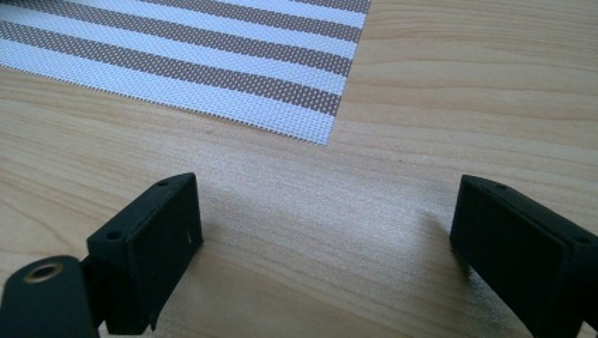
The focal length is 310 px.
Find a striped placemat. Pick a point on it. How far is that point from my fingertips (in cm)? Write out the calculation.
Where the fingertips would meet: at (322, 186), depth ~ 11.2 cm
Striped placemat: at (240, 59), depth ~ 13.9 cm
Forward = object depth - fingertip depth = 13.9 - 11.2 = 2.7 cm
Right of the fingertips ~ -3.5 cm
Down from the fingertips ~ -5.6 cm
Straight-line distance = sqrt(forward**2 + right**2 + down**2) = sqrt(2.7**2 + (-3.5)**2 + (-5.6)**2) = 7.1 cm
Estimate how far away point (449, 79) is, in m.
0.13
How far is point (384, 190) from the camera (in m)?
0.11
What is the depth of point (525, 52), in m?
0.14
